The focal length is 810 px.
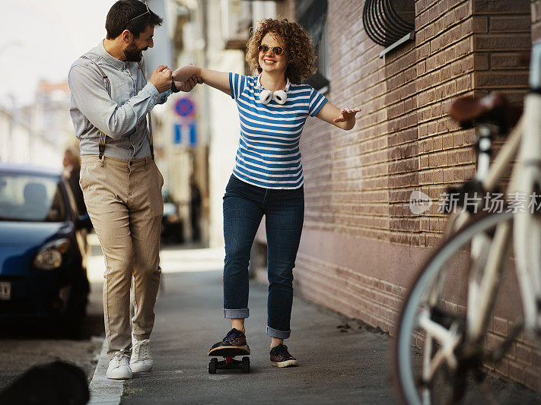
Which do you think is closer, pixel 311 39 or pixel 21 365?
pixel 311 39

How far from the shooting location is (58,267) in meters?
7.19

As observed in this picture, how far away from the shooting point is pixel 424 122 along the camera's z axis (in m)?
5.29

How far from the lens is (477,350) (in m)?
2.54

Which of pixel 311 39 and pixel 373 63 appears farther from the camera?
pixel 373 63

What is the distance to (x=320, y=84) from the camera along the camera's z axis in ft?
28.8

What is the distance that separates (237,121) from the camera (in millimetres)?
17112

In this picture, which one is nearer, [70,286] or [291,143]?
[291,143]

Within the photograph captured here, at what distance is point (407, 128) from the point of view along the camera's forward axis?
578 centimetres

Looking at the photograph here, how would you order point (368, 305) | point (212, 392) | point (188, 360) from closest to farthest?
1. point (212, 392)
2. point (188, 360)
3. point (368, 305)

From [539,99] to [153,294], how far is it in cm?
297

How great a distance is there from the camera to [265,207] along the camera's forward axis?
4.76 m

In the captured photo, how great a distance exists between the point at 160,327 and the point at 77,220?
1377 mm

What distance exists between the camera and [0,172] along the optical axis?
27.4 ft

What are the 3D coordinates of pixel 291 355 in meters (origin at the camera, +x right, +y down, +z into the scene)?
(0.13, 0.97, 5.13)

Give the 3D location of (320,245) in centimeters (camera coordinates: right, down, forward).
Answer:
(53, 46, 857)

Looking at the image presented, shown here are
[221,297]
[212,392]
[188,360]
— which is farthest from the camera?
[221,297]

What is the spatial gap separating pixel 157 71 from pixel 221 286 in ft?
23.1

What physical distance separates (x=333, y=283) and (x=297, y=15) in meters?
3.90

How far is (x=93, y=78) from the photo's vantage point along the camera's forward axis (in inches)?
179

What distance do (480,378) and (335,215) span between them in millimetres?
5379

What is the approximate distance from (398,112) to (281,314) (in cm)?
199

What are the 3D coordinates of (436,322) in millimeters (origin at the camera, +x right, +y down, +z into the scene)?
(547, 397, 2660)
